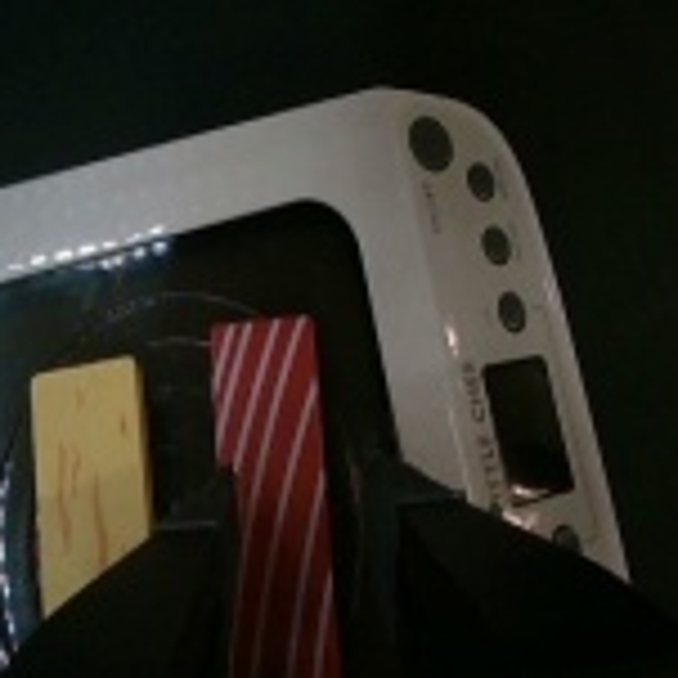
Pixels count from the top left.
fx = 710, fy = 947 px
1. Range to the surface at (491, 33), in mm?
230 millimeters
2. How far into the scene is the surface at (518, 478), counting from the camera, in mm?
188 millimeters
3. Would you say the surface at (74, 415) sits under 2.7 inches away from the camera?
no
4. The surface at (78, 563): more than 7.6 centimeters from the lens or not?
yes
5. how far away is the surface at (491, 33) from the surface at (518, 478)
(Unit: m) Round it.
0.11 meters
